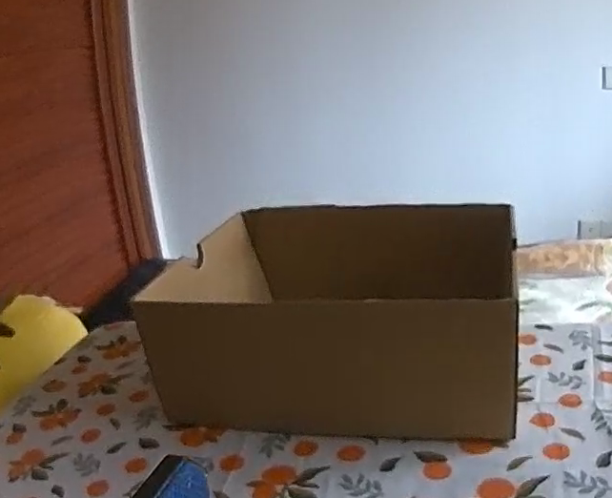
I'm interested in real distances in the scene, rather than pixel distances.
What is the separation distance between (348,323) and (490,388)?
112 millimetres

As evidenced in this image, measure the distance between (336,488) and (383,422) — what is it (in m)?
0.07

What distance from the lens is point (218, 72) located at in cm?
230.6

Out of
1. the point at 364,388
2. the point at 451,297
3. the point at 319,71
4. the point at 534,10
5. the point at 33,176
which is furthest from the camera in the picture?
the point at 319,71

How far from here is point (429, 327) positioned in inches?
15.41

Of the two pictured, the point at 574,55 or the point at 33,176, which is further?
the point at 574,55

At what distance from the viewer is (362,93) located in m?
2.17

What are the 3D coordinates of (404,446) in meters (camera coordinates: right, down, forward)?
(0.073, 0.152, 0.431)

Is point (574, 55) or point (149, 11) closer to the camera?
point (574, 55)

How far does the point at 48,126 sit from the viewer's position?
3.807 ft

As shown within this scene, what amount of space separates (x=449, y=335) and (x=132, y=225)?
1.21 m

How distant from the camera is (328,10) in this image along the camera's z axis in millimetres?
2098

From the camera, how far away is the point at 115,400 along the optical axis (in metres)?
0.56

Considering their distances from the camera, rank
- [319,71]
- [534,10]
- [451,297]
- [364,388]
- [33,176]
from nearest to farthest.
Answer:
[364,388] → [451,297] → [33,176] → [534,10] → [319,71]

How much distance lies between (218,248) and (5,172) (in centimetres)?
68.7

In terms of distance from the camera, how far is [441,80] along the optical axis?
6.793 ft

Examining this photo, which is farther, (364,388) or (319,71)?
(319,71)

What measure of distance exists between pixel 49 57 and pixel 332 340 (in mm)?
1056

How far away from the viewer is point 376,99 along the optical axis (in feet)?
7.11

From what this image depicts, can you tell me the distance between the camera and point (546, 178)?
6.798 feet

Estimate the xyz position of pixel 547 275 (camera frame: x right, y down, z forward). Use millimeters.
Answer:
(568, 59, 1302)

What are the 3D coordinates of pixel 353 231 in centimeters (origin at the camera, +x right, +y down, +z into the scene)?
(5.0, -1.9, 63.0)

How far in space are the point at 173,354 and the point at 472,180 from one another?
188.0cm
